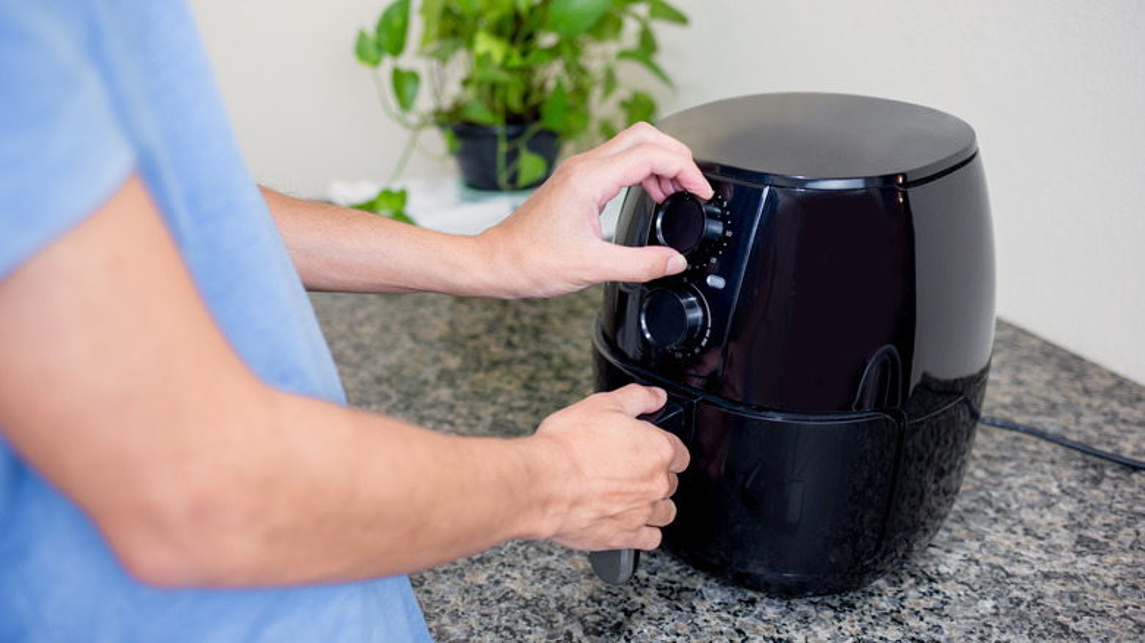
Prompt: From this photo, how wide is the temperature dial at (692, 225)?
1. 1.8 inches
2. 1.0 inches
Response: 1

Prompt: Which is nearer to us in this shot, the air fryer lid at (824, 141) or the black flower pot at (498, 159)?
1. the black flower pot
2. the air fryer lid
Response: 2

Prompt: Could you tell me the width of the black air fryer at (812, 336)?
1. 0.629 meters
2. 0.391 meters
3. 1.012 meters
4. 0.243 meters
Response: 4

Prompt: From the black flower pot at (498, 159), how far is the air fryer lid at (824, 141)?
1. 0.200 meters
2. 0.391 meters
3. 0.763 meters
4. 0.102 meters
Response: 3

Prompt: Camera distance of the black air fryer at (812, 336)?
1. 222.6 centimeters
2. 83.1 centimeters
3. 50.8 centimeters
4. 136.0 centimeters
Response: 2

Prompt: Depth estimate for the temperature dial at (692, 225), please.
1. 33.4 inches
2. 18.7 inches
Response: 1

